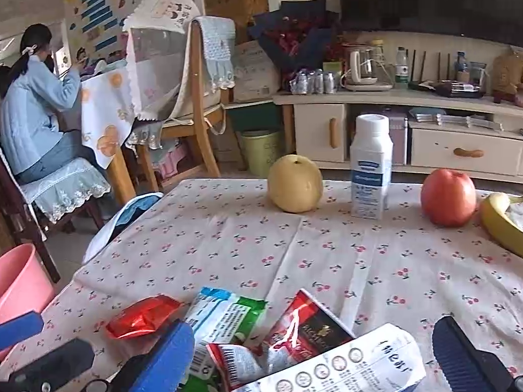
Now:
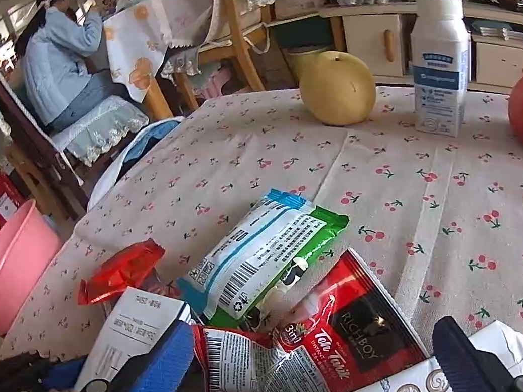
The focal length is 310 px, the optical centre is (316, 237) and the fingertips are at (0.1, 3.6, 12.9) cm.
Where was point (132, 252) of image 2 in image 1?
[150, 303]
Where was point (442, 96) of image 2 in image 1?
[370, 191]
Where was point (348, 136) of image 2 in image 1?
[301, 221]
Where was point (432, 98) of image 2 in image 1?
[363, 192]
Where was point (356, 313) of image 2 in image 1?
[312, 325]
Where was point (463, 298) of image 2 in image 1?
[383, 321]
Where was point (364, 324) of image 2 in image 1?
[317, 330]
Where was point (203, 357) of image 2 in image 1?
[220, 359]
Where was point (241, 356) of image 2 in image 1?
[247, 356]
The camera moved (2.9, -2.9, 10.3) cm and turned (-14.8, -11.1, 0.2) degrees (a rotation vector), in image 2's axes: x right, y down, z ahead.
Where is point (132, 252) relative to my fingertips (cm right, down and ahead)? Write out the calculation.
Same point in image 1: (150, 303)
Lens distortion: significant, but it mostly cancels in the depth
With the camera's turn undone = (150, 303) rotated by (14.8, 11.1, -0.2) degrees = (223, 220)
Disparity in x = 223 - 132 = 91 px
Pixels from centre = 223 - 316 = -93 px
Depth = (focal length * move right - pixels from centre * move ahead) / disparity = (310 * 2.9 - (-93) * 10.3) / 91 = (899 - (-957.9)) / 91 = 1856.9 / 91 = 20.4 cm
Right of the camera: about -13.9 cm
Down from the camera: about 1.1 cm
Offset = (right, down, depth) - fingertips = (-13.9, 1.1, 20.4) - (0.1, 3.6, 12.9) = (-14.0, -2.5, 7.5) cm
Would closing now pinch that exact spot? no
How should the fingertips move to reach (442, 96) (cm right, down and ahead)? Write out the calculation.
Same point in image 1: (370, 191)
Lens distortion: too large to triangulate
Depth by eye: about 24.2 cm
Right of the camera: about 11.4 cm
Down from the camera: about -12.7 cm
Offset = (right, down, depth) - fingertips = (11.4, -12.7, 24.2) - (0.1, 3.6, 12.9) = (11.3, -16.3, 11.3) cm
Would closing now pinch that exact spot? no
